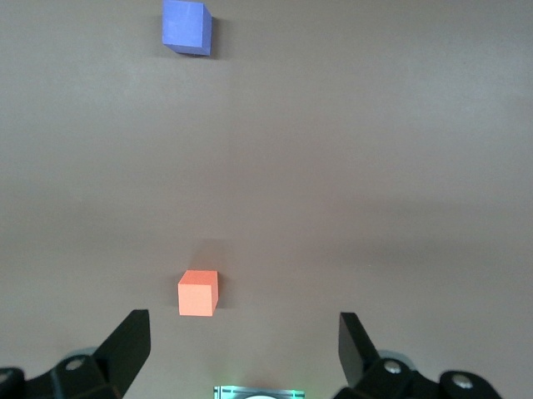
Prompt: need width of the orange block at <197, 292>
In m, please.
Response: 0.075 m

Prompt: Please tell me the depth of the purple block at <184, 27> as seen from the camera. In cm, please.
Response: 47.1 cm

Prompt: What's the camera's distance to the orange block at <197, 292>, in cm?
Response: 57.1 cm

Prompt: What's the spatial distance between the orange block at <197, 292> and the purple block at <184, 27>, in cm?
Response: 43.1 cm

